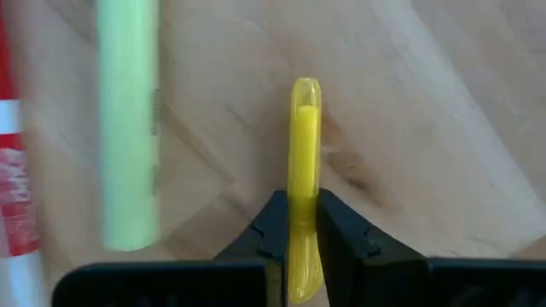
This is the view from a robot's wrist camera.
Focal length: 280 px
1. What's the distance to the yellow marker seen at (304, 146) from the camera position, in centimeters?
About 8.9 centimetres.
2. how far is the spot at (253, 14) from the yellow marker seen at (304, 146) in real life
[centimeters]
About 4.9 centimetres.
3. Estimate the distance between the camera and the spot at (327, 86). [centimeters]
About 10.3 centimetres.
4. what is distance of the spot at (464, 211) to the camera
[centimeters]
About 12.0 centimetres.
5. I'd like to know which is nearer the camera: the spot at (314, 195) or the spot at (159, 239).
The spot at (314, 195).
